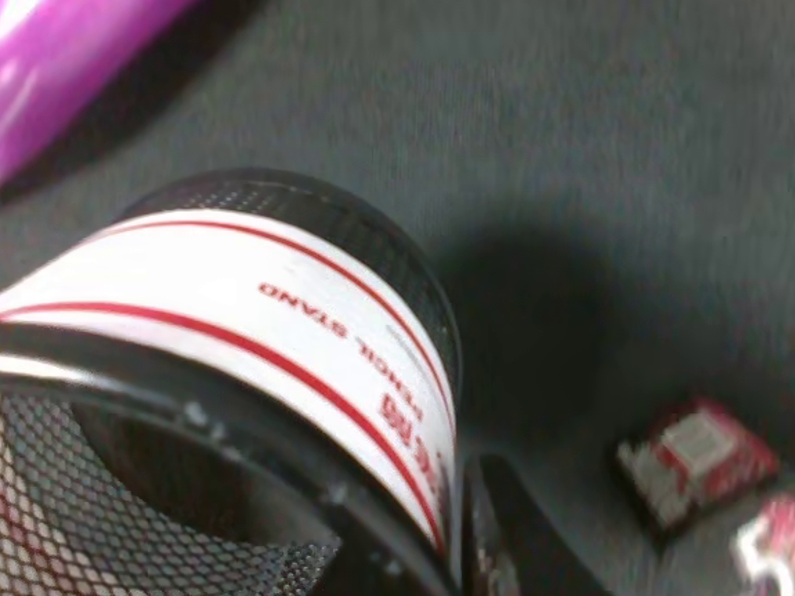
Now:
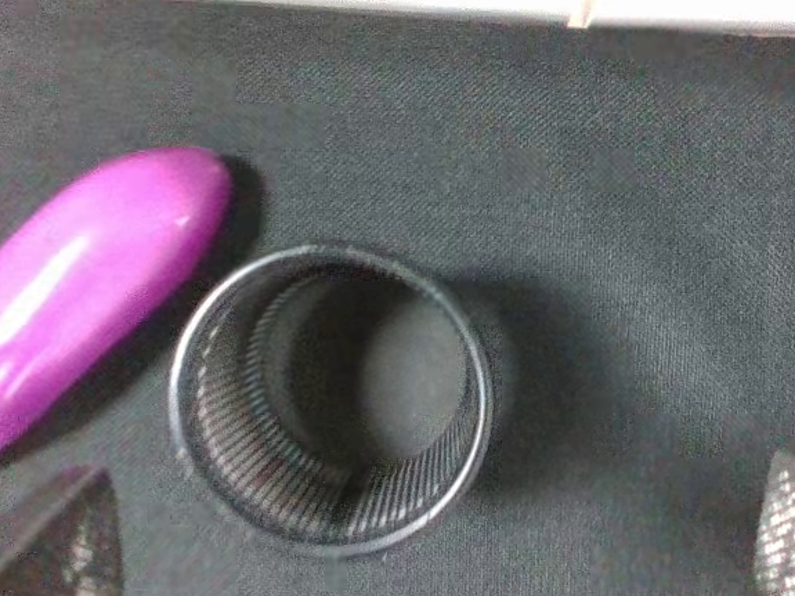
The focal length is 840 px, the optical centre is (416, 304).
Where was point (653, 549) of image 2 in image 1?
[770, 308]
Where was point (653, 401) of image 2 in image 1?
[787, 137]
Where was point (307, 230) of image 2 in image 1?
out of view
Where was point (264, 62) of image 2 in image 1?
out of view
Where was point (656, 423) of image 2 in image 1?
[787, 164]
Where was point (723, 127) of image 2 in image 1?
out of view
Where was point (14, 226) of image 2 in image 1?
out of view
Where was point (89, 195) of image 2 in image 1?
out of view
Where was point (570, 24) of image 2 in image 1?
out of view
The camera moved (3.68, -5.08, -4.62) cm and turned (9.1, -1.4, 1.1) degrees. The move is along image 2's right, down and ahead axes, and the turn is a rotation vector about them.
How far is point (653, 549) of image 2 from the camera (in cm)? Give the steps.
Same point in image 1: (770, 308)
Lens distortion: small
With the camera's turn undone = (770, 308) rotated by (-9.1, 1.4, -1.1) degrees = (801, 436)
Shift in x = 801 - 653 = 148 px
Pixels from centre = 801 - 416 = 385 px
Depth = (focal length × move right - pixels from centre × move ahead) / shift = (840 × 3.68 - 385 × (-4.62)) / 148 = (3091.2 - (-1778.7)) / 148 = 4869.9 / 148 = 32.9 cm
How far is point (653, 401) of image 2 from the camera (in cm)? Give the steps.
Same point in image 1: (787, 137)
Lens distortion: small
With the camera's turn undone = (787, 137) rotated by (-9.1, 1.4, -1.1) degrees = (802, 264)
Shift in x = 802 - 653 = 149 px
Pixels from centre = 802 - 416 = 386 px
Depth = (focal length × move right - pixels from centre × move ahead) / shift = (840 × 3.68 - 386 × (-4.62)) / 149 = (3091.2 - (-1783.32)) / 149 = 4874.52 / 149 = 32.7 cm
